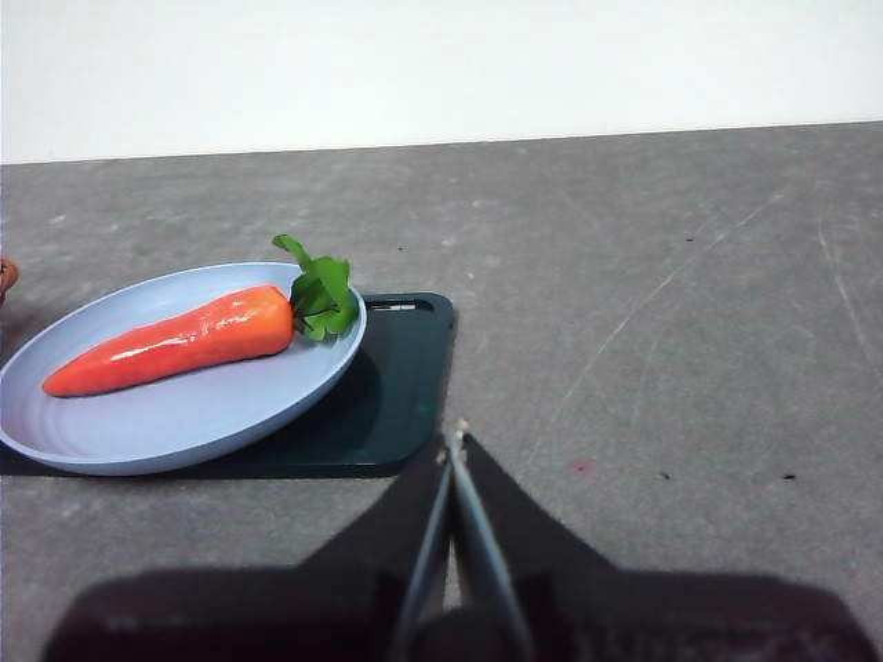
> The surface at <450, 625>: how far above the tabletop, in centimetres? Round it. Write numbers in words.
Fourteen centimetres.
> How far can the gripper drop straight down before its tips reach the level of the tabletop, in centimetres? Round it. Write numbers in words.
Thirteen centimetres.
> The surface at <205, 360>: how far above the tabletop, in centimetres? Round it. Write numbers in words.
Two centimetres.
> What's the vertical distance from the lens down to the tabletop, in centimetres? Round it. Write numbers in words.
Twenty-two centimetres.
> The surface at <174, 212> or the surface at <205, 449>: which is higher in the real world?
The surface at <205, 449>.
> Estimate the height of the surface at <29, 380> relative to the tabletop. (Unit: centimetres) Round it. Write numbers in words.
Two centimetres.
